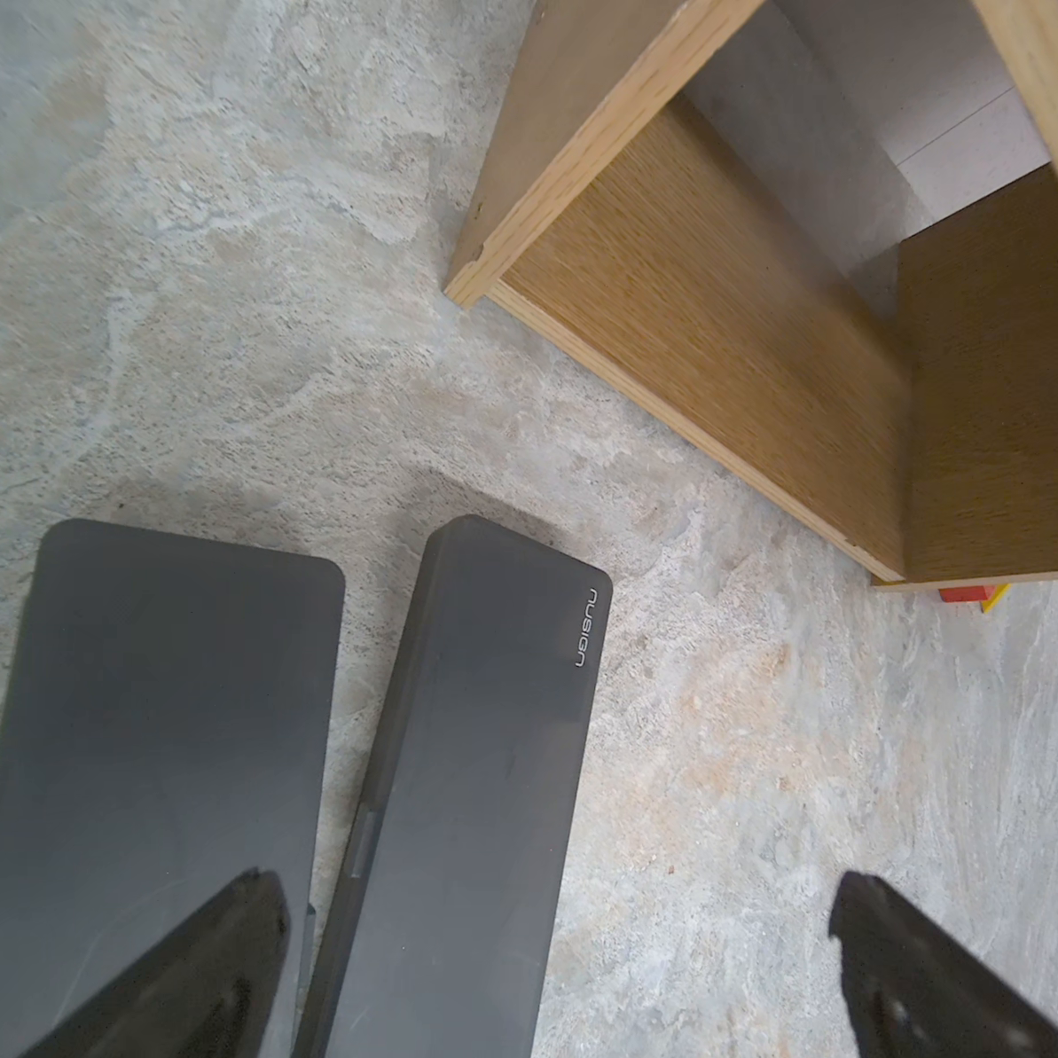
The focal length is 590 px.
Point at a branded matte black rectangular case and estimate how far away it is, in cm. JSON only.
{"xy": [434, 951], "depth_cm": 17.6}
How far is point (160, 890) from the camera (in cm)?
13.9
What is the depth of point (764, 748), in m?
0.301
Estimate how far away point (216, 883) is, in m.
0.145
